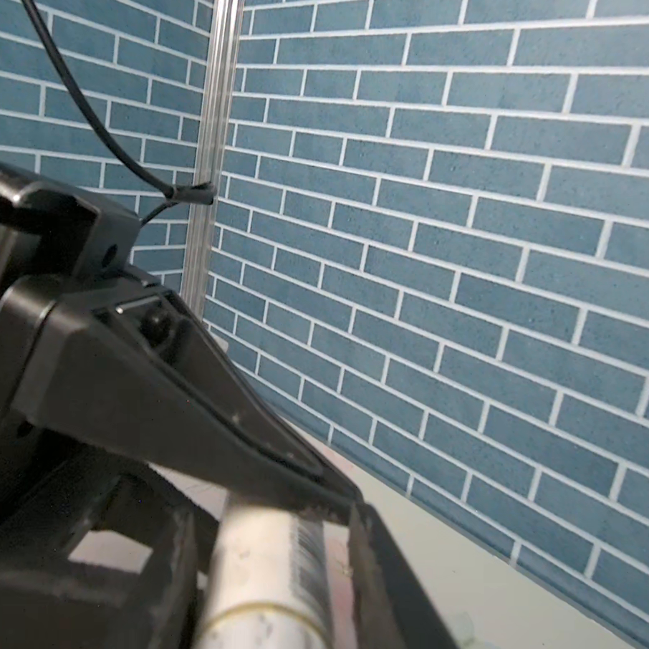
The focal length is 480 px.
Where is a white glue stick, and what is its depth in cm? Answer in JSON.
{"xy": [266, 617], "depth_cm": 7.7}
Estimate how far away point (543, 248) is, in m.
0.494
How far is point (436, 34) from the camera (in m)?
0.564
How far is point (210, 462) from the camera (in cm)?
9.8
